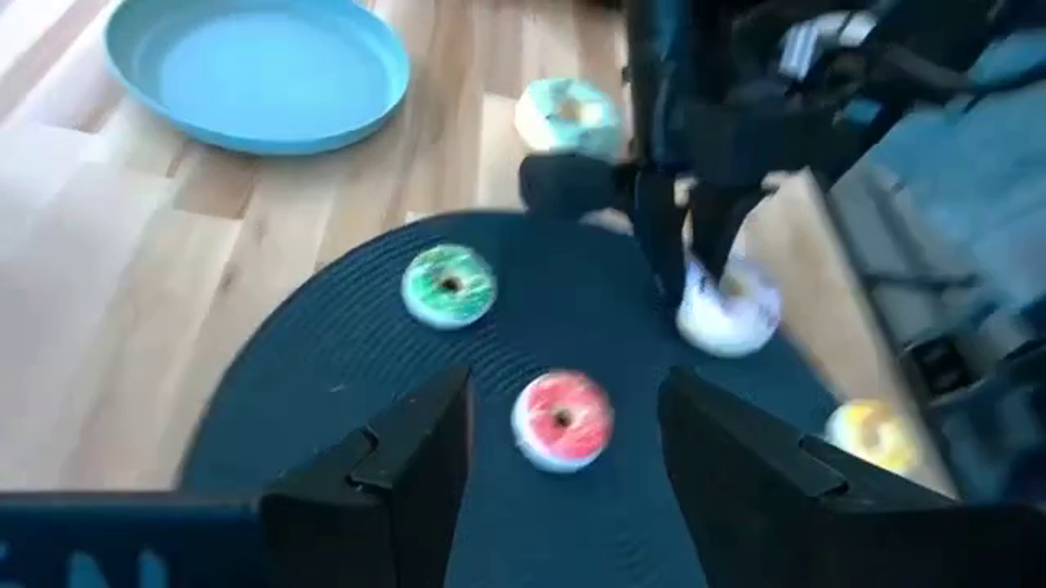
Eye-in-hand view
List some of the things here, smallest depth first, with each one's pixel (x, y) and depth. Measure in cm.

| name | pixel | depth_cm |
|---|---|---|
| dark blue round placemat | [344, 345] | 27.5 |
| green toy donut | [445, 286] | 30.1 |
| blue plate | [260, 77] | 36.6 |

